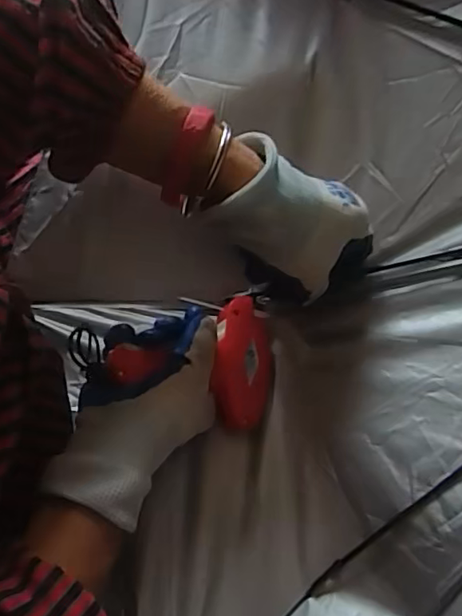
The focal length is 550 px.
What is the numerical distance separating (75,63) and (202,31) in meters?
0.19

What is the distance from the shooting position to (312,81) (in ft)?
1.44

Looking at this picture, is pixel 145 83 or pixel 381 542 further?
pixel 381 542

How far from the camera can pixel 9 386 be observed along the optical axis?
11.58 inches

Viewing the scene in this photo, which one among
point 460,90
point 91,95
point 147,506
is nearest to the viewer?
point 91,95

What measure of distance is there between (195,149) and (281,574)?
263mm

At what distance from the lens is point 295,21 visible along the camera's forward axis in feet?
1.46

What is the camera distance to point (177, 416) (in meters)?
0.33

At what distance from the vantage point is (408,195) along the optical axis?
1.356 ft

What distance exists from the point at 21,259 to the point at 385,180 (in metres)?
0.28

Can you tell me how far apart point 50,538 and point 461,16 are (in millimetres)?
430

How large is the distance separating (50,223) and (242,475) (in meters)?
0.24

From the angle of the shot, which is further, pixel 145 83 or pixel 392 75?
pixel 392 75

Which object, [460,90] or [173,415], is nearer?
[173,415]

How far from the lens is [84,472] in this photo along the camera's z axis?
303 millimetres

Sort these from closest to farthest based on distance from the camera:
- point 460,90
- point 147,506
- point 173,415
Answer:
point 173,415, point 147,506, point 460,90

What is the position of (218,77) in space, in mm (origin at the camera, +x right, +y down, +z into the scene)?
(-12, -171, 429)

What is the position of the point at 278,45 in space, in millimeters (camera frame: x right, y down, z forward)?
(33, -196, 441)

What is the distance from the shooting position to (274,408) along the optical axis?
399 mm

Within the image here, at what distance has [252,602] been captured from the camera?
330 millimetres

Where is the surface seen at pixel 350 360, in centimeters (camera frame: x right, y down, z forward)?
(8.2, 3.9, 39.3)

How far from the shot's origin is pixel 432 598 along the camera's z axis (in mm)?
311

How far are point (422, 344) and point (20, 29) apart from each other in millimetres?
298
